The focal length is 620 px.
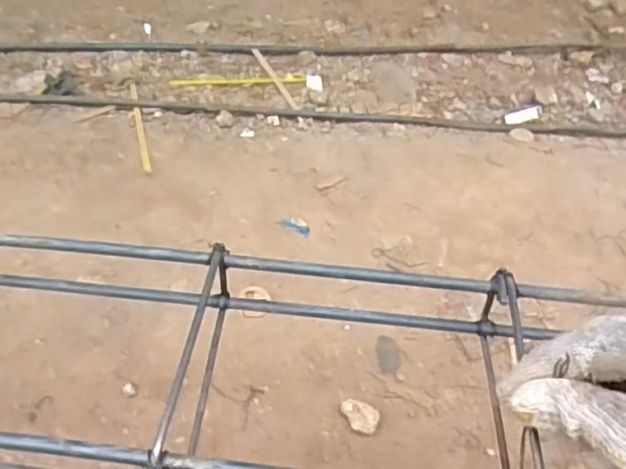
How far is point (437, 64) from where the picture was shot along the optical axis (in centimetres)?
97.6

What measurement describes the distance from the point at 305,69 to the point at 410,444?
0.609 meters

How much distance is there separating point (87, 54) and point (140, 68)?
93mm

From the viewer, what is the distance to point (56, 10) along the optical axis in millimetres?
1036

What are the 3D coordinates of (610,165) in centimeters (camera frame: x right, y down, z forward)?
(39.5, -9.2, 82.2)

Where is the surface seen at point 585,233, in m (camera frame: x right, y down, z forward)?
(0.325, -0.001, 0.739)

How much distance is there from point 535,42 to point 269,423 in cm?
76.2

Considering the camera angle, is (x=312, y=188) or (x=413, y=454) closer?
(x=413, y=454)

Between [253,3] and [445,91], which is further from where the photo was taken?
[253,3]

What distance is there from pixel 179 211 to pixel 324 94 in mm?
316

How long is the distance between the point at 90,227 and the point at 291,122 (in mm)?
327

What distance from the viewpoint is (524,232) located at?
2.427 ft

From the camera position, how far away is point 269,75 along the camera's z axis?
94.8cm

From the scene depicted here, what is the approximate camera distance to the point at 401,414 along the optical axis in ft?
1.929

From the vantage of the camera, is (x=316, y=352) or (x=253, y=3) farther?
(x=253, y=3)

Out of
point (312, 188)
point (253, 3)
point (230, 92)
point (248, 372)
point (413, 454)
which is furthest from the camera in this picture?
point (253, 3)

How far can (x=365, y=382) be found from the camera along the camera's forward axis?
614mm

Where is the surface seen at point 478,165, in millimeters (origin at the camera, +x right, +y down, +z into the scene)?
(216, -90, 807)

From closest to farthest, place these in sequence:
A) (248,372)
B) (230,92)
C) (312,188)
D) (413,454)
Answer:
1. (413,454)
2. (248,372)
3. (312,188)
4. (230,92)

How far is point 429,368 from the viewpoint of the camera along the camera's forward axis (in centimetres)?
63.0

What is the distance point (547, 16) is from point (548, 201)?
451 mm

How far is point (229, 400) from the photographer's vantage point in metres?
0.597

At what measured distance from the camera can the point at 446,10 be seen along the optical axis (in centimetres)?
107.2
